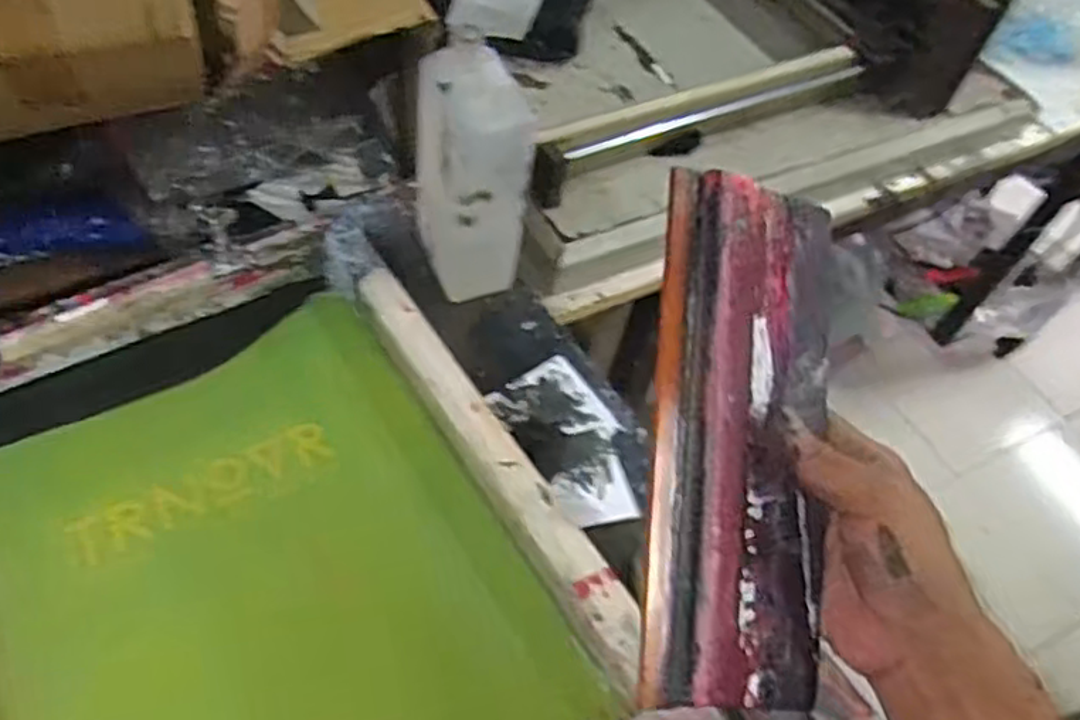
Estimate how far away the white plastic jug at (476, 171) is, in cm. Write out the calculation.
Opposite edges: (475, 41), (475, 299)
True size ≈ 21.3 cm
Size in the image = 299 − 41 = 258 px
Focal length ≈ 830 px
Depth = focal length × true size / size in the image = 830 × 21.3 / 258 = 68.5 cm
